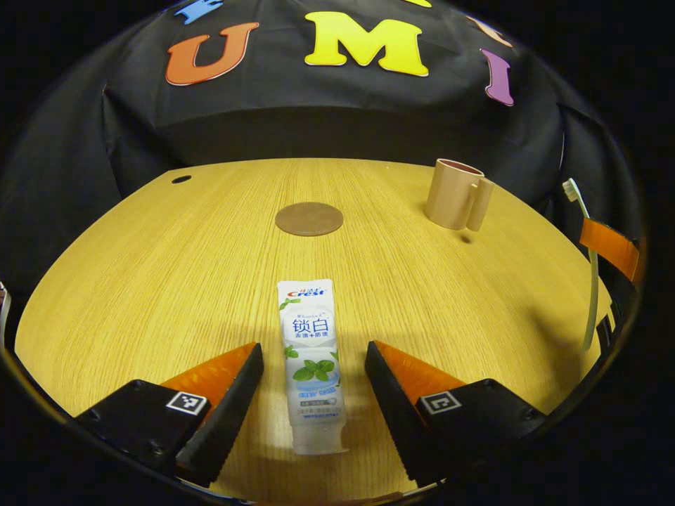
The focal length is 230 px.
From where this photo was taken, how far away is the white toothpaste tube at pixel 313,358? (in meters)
Its depth is about 0.133 m.
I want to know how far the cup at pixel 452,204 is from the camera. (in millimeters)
The depth is 269 mm.
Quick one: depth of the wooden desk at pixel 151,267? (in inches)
I'd estimate 7.4 in.
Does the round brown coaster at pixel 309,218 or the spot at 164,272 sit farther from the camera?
The round brown coaster at pixel 309,218 is the farther one.
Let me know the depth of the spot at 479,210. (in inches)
9.3 in, roughly.
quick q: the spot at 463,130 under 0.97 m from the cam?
yes
